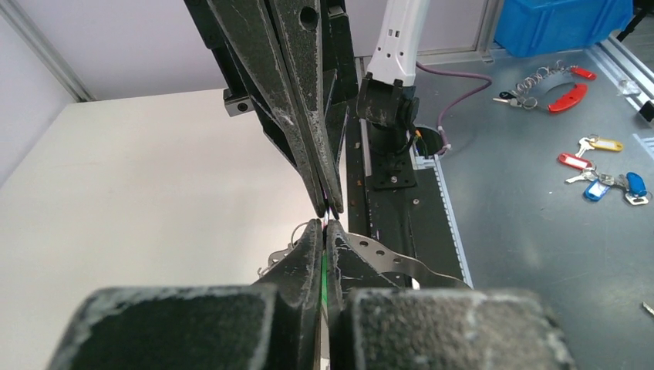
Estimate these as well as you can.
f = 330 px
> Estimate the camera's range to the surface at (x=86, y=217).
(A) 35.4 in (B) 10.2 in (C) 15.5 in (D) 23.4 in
D
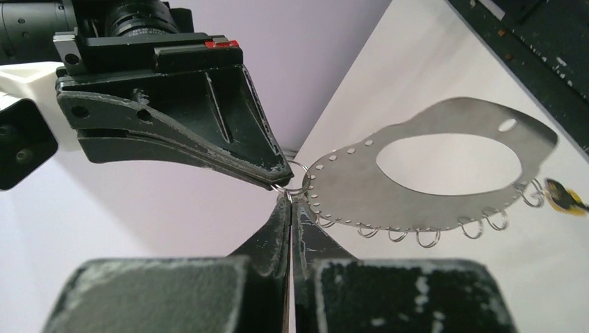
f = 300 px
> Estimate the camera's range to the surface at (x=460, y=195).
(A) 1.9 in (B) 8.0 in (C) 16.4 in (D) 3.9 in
C
